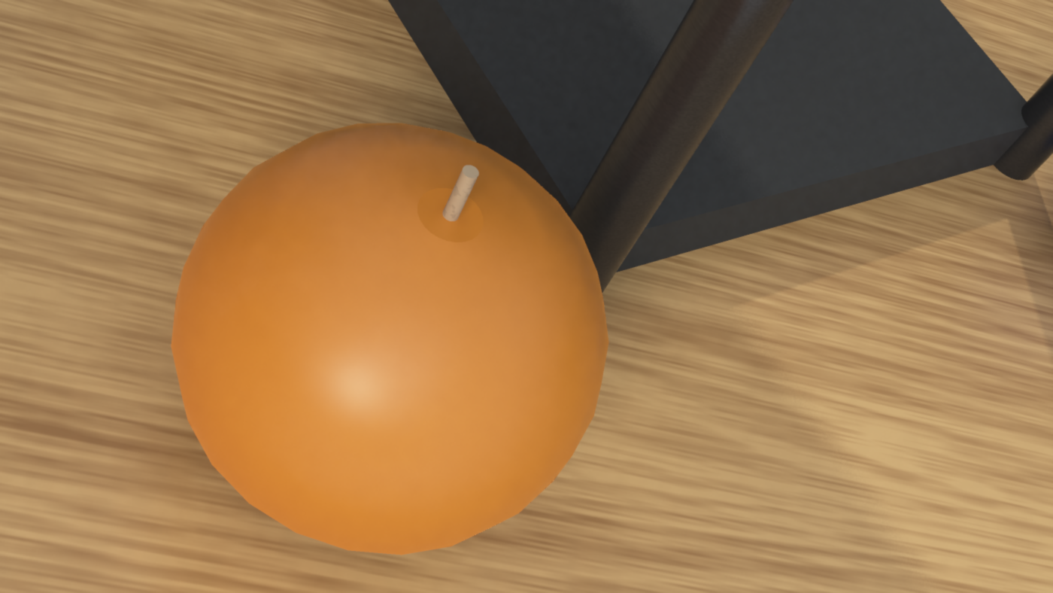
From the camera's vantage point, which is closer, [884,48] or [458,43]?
[458,43]

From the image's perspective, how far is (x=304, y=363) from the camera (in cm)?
19.2

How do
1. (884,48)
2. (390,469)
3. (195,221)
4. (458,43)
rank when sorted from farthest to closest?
1. (884,48)
2. (458,43)
3. (195,221)
4. (390,469)

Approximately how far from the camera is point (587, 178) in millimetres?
291

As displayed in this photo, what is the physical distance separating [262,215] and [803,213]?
166 millimetres

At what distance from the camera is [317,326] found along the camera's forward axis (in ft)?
0.630

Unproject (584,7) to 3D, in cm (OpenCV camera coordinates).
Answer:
(1.4, -7.0, 32.5)

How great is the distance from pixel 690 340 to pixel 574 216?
4.4 cm

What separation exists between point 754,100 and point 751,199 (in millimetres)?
34

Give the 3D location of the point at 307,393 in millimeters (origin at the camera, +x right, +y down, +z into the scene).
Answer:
(-32, 14, 193)

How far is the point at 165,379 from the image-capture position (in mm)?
246

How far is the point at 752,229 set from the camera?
32.0 cm

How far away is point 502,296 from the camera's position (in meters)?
0.198

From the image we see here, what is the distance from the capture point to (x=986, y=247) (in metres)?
0.349

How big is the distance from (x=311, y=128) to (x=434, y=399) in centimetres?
11.8

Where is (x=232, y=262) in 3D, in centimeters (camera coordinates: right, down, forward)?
(-4.4, -0.5, 20.0)

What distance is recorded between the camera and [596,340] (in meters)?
0.214

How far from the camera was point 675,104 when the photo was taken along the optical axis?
9.42 inches

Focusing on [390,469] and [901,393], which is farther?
[901,393]

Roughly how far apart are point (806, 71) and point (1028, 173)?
0.077 metres

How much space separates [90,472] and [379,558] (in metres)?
0.052

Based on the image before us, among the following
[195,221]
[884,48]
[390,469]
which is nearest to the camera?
[390,469]
